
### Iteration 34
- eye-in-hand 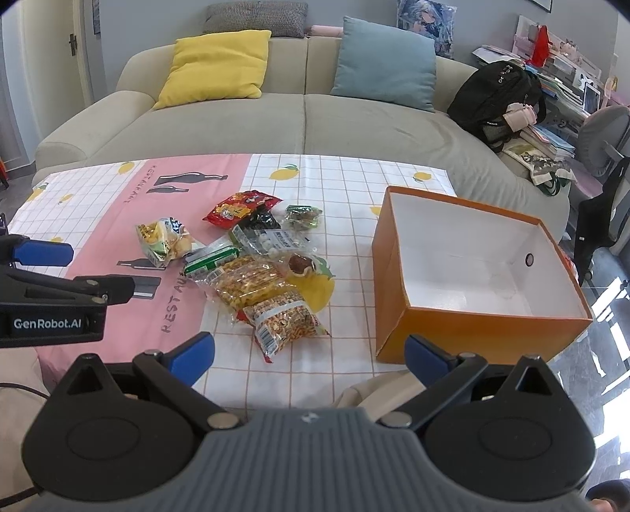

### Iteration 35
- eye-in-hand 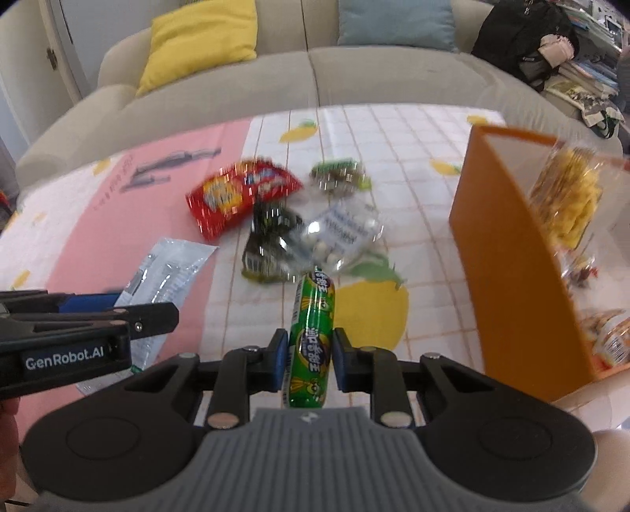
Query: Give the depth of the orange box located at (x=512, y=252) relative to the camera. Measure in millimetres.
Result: About 161 mm
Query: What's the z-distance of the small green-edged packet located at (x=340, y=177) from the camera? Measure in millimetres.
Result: About 295 mm
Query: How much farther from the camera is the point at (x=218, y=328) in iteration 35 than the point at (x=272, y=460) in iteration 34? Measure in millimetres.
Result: 198 mm
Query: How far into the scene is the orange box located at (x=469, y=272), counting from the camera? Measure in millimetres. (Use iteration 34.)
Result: About 458 mm
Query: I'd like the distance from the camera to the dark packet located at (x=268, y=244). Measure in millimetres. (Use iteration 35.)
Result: About 260 mm
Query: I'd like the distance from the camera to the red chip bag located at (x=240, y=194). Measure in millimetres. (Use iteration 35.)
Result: About 312 mm
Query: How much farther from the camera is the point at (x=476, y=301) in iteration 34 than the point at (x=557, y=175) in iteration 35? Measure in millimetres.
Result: 251 mm
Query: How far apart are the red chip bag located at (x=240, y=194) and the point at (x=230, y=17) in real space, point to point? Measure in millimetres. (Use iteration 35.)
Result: About 934 mm
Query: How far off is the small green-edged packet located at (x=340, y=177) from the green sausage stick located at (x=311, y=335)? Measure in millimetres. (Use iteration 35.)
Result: About 204 mm
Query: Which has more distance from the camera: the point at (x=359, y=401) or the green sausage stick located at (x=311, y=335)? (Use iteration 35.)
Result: The point at (x=359, y=401)
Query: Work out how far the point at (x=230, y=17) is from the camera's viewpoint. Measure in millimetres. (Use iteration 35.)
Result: About 741 mm
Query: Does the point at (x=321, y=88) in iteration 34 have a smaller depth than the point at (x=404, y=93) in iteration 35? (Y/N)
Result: N
